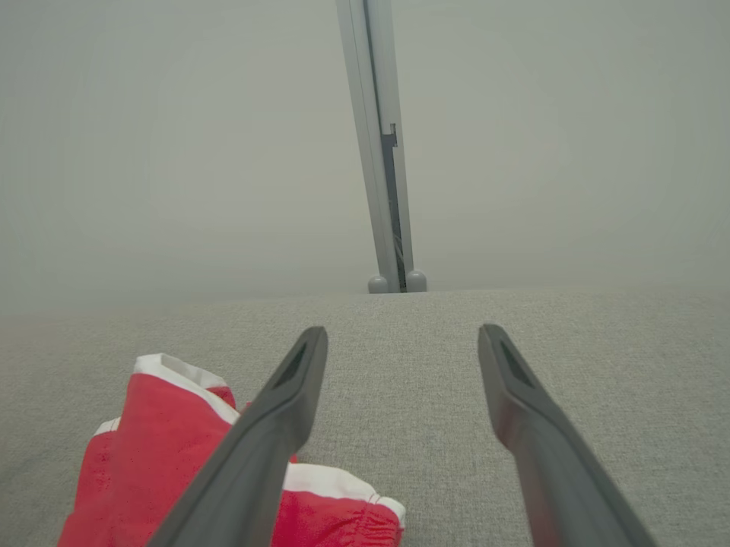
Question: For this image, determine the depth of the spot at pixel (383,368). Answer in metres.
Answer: I'd say 0.291 m.

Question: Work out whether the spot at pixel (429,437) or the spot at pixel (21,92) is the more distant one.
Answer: The spot at pixel (21,92) is farther.

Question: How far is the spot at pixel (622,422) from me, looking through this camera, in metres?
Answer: That's 0.215 m.

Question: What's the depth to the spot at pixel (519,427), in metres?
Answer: 0.072 m, roughly.

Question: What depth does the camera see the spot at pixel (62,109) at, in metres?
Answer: About 0.663 m from the camera.

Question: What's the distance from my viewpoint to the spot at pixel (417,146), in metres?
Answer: It's 0.616 m away.

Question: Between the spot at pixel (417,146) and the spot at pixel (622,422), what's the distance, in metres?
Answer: About 0.505 m.

